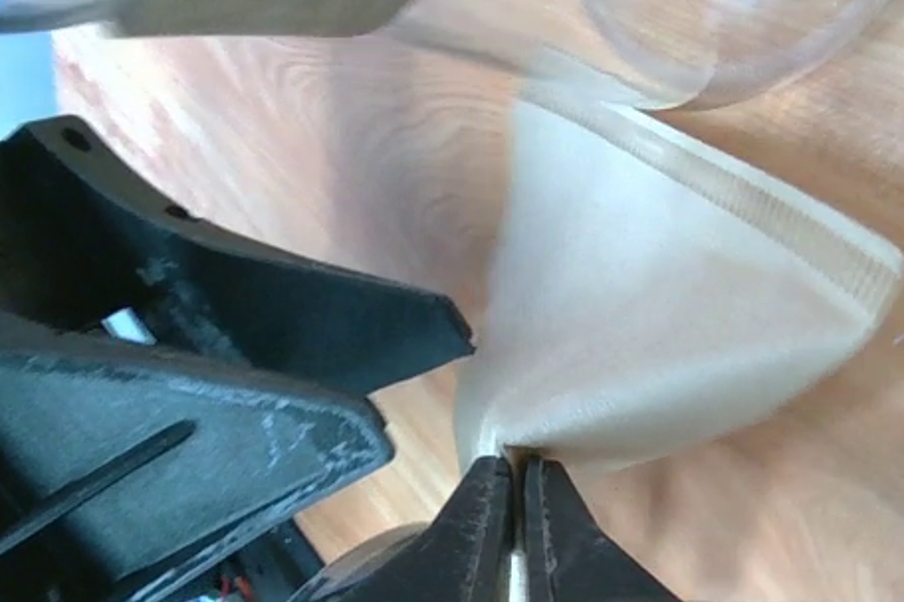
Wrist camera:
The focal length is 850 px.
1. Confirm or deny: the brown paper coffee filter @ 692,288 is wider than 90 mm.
No.
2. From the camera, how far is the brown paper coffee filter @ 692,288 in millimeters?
166 mm.
